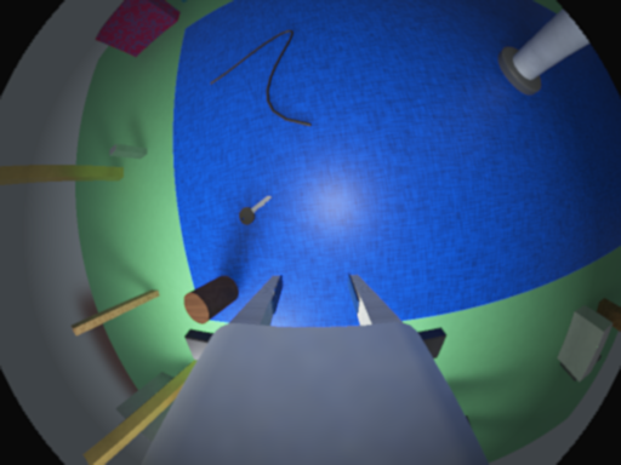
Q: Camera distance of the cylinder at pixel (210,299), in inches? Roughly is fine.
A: approximately 10 inches
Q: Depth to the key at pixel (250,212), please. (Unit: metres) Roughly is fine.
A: approximately 0.28 metres
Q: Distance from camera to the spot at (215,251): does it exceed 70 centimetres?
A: no
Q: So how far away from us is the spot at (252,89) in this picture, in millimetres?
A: approximately 260 millimetres
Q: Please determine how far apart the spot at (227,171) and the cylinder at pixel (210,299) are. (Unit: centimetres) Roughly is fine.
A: approximately 18 centimetres
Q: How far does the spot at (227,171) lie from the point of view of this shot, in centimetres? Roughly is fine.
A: approximately 29 centimetres
